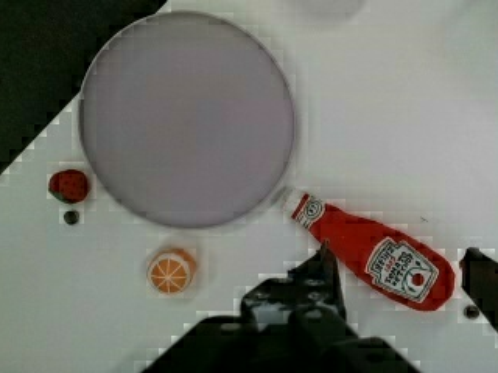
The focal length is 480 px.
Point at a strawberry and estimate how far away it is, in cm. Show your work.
Pixel: (69, 185)
Endpoints: (49, 186), (89, 186)
Size in pixels = 89 - 49 = 40 px
Physical size ≈ 4.3 cm
Depth = focal length · physical size / size in pixels = 480 · 4.3 / 40 = 51.6 cm
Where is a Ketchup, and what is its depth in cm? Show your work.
Pixel: (372, 252)
Endpoints: (295, 209), (450, 295)
Size in pixels = √((450 - 295)² + (295 - 209)²) = 177 px
Physical size ≈ 19.1 cm
Depth = focal length · physical size / size in pixels = 480 · 19.1 / 177 = 51.8 cm
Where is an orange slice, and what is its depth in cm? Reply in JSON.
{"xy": [170, 271], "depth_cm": 53.5}
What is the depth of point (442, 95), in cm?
56.6
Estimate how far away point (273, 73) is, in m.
0.549
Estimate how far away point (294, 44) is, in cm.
55.8
